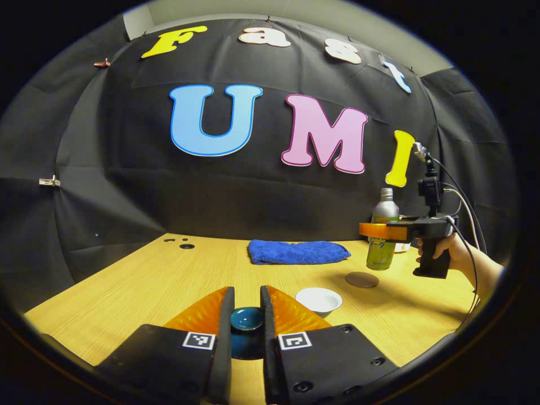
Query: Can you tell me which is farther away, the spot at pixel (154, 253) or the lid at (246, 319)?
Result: the spot at pixel (154, 253)
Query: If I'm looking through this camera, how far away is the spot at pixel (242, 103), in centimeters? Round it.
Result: 55 centimeters
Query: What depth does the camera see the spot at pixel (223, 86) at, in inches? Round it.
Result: 21 inches
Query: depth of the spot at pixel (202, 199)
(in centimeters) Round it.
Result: 63 centimeters
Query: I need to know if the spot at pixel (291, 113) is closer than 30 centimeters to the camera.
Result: no
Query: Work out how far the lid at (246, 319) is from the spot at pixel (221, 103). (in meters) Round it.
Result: 0.68 meters
